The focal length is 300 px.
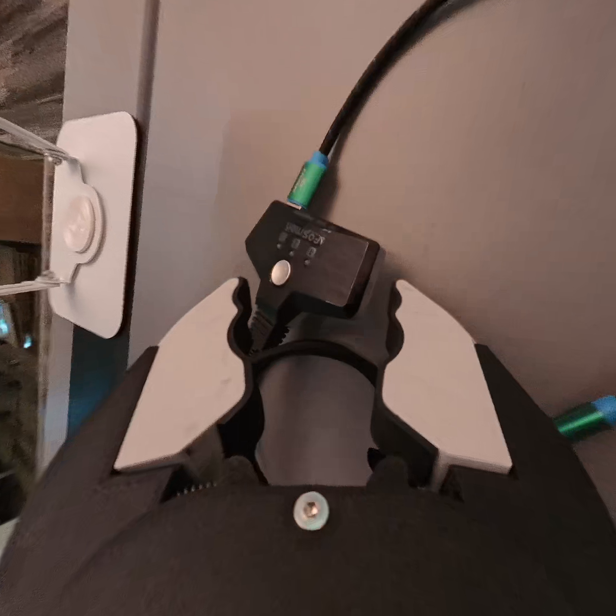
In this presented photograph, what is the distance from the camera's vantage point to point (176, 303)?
26.9cm

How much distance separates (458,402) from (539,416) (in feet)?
0.06

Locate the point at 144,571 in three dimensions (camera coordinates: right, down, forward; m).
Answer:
(-0.023, 0.037, 0.045)

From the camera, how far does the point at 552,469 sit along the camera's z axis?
0.06m

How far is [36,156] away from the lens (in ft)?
6.70

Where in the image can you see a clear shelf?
(6,138)

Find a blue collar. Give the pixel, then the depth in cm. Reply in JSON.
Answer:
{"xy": [320, 159], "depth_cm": 17.3}

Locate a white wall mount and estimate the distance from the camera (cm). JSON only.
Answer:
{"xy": [91, 223], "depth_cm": 31.8}

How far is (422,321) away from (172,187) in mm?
253

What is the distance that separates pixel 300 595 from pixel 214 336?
66 mm

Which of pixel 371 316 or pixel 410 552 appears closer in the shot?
pixel 410 552

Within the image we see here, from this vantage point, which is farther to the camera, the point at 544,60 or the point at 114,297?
the point at 114,297

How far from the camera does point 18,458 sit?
105.73 inches

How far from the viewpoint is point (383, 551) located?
0.150 ft

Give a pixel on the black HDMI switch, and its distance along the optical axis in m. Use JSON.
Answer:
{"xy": [312, 265], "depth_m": 0.154}

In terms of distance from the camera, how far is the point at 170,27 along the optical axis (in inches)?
10.13

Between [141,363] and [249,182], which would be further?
[249,182]

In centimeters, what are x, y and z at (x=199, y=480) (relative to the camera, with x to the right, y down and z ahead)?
(-2.3, 3.7, 6.7)

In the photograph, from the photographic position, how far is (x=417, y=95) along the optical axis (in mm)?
155

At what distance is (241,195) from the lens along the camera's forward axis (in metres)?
0.22

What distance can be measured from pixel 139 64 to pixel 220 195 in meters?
0.17
